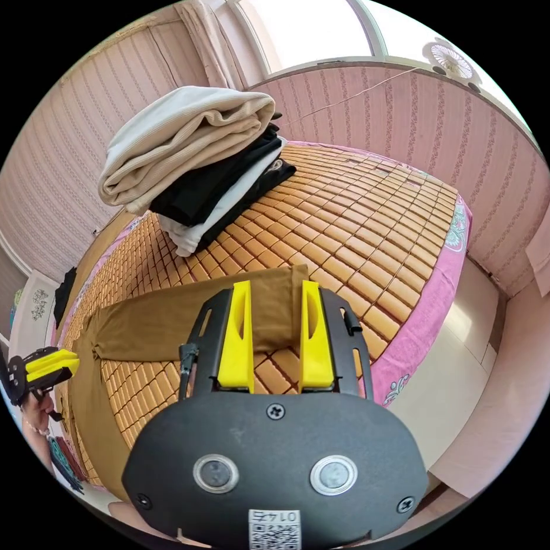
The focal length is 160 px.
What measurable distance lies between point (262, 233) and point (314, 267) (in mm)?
141

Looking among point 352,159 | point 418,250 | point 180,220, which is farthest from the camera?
point 352,159

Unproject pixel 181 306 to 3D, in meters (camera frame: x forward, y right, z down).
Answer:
(0.293, -0.185, 0.060)

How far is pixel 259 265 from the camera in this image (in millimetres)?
298

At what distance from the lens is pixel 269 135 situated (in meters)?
0.350

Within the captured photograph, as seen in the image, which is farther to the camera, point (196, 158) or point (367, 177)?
point (367, 177)

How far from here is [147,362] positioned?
24.2 cm

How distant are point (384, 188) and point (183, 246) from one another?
0.507 metres

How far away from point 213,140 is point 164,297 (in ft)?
1.076

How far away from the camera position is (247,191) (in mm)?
382

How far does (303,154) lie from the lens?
0.524m

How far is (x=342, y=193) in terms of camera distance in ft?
1.138

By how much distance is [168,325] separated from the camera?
10.89 inches

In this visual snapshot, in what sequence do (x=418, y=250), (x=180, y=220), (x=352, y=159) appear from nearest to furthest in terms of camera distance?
(x=418, y=250), (x=180, y=220), (x=352, y=159)

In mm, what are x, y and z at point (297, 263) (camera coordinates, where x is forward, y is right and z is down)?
(276, 37, -19)

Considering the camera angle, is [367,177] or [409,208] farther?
[367,177]

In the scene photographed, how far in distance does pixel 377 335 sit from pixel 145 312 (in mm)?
452

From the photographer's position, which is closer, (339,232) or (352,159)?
(339,232)

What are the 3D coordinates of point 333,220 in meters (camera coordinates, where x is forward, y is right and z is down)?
(0.307, 0.115, -0.108)

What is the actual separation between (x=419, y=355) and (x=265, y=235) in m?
0.337

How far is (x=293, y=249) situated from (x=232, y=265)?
0.408 ft

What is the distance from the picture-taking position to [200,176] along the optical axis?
28.4cm

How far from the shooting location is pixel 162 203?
26.2 centimetres
